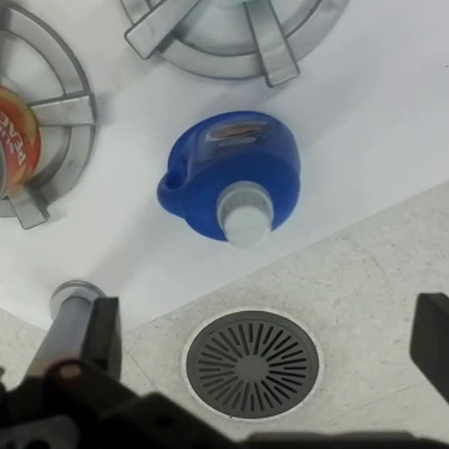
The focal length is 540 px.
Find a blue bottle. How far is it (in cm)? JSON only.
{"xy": [230, 183], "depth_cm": 24.6}
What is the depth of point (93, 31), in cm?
31.3
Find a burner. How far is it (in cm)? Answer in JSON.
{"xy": [223, 36], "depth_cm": 30.6}
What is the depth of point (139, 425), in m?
0.090
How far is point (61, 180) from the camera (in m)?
0.344
